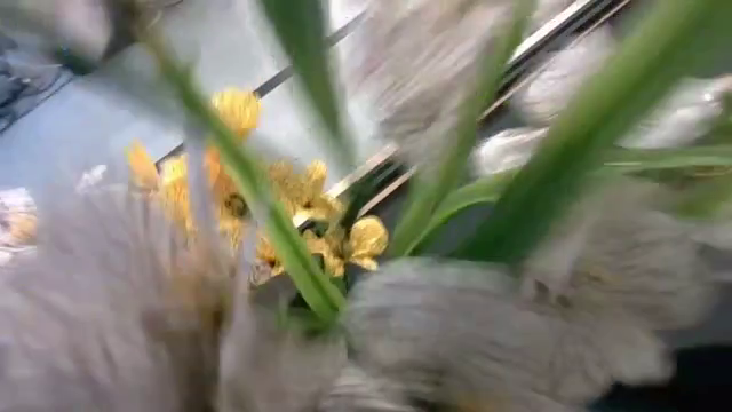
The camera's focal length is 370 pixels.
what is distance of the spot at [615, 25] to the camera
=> 44.4 centimetres
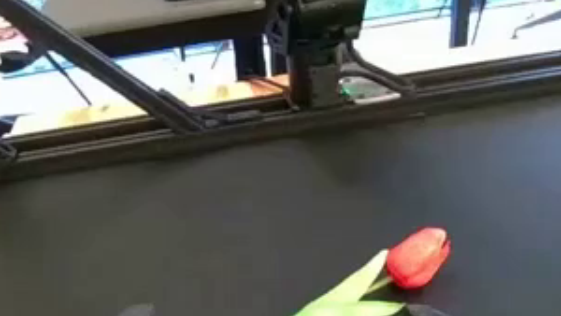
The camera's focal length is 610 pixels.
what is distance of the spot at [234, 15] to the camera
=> 93.2 centimetres
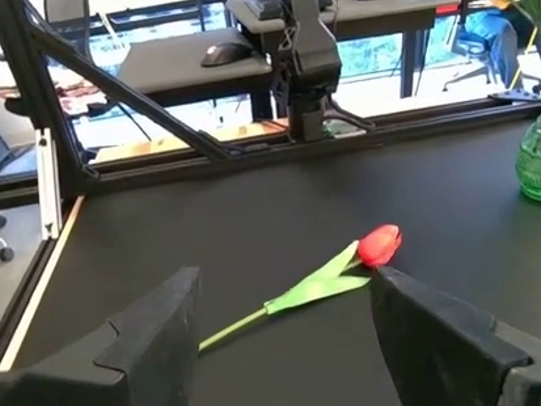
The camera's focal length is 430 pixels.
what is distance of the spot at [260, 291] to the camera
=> 39.9 centimetres
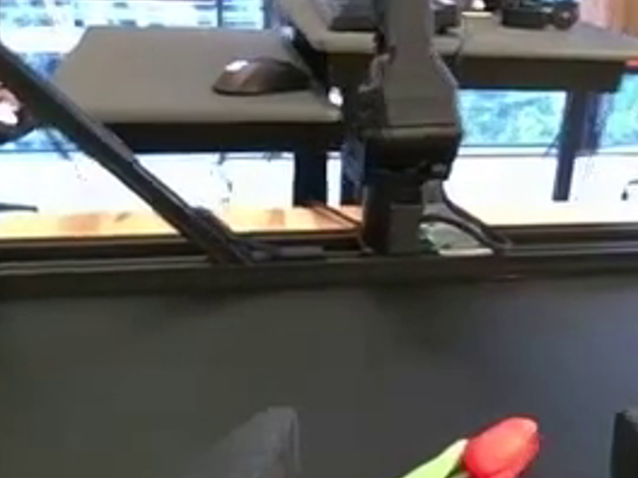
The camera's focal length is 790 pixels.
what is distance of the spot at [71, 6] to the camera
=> 299.6 centimetres
